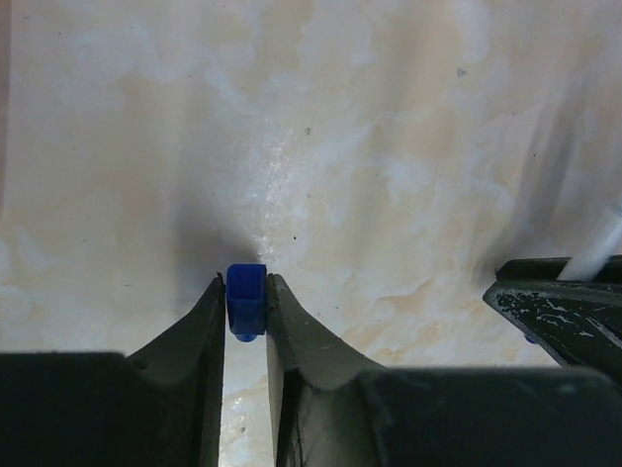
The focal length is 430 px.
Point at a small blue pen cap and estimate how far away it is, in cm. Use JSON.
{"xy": [246, 301], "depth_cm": 13.3}
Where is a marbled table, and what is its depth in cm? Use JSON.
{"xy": [376, 111], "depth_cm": 15.0}
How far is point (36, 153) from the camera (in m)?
0.12
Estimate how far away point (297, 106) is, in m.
0.14
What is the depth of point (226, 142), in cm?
13.7
